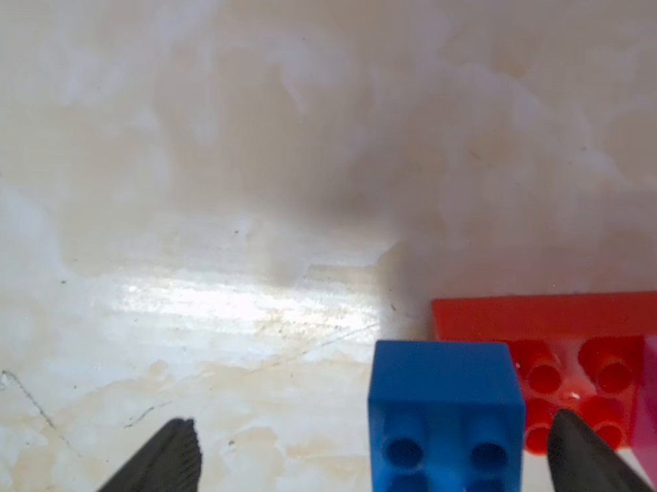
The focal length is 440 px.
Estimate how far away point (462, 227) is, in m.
0.122
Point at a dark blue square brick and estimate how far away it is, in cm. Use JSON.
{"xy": [446, 397], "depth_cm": 9.0}
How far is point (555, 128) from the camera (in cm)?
11.5
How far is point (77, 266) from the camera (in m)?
0.127
